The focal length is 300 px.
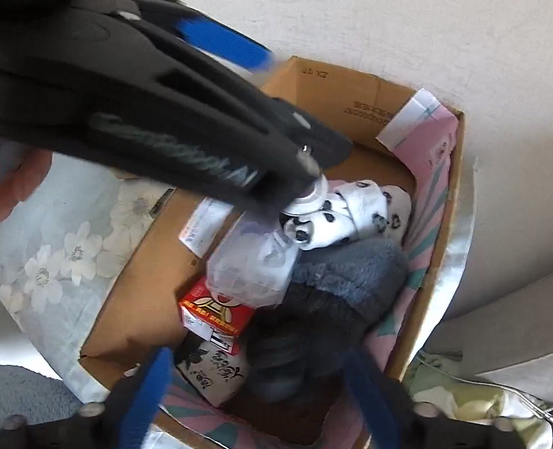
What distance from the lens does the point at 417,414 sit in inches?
2.60

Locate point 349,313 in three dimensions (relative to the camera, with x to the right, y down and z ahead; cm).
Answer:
(4.4, 5.2, 16.9)

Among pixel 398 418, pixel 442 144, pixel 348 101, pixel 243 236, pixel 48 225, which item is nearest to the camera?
pixel 398 418

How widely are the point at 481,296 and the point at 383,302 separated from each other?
34.6cm

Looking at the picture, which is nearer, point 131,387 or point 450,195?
point 131,387

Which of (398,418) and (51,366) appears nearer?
(398,418)

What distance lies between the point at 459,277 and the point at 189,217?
20.4 cm

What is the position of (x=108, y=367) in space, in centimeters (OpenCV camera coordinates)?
(-9.8, 8.1, 13.7)

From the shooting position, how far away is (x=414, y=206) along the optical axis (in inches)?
9.60

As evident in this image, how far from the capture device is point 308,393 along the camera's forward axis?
171mm

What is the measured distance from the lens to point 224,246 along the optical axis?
8.26 inches

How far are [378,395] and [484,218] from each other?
1.005ft

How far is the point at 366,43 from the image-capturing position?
0.723ft

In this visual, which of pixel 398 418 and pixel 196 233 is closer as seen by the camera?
pixel 398 418

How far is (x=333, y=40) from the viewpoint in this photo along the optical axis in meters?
0.233

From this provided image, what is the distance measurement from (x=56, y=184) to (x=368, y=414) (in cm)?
45.5

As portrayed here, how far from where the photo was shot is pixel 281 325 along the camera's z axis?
177mm

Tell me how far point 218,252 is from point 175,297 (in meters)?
0.044

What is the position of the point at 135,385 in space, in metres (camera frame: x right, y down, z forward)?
(-0.045, 0.050, 0.076)

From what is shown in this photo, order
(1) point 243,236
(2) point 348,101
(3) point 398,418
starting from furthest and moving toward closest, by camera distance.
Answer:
(2) point 348,101 > (1) point 243,236 > (3) point 398,418

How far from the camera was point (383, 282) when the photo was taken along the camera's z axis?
0.169 metres

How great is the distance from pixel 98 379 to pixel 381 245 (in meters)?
0.185

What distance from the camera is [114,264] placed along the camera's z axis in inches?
10.69
